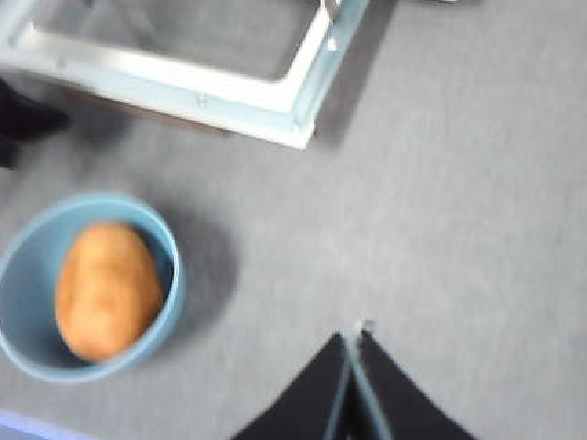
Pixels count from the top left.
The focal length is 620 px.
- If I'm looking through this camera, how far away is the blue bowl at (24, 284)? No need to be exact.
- 41 cm
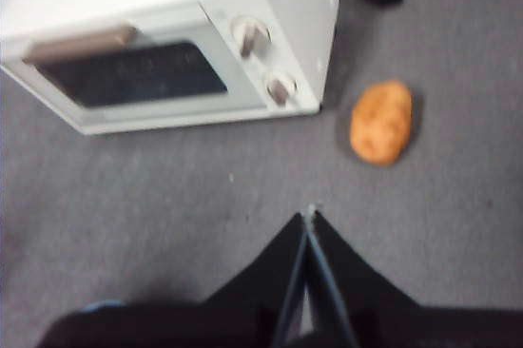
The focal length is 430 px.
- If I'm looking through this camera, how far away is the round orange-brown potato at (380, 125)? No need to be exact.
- 43 cm
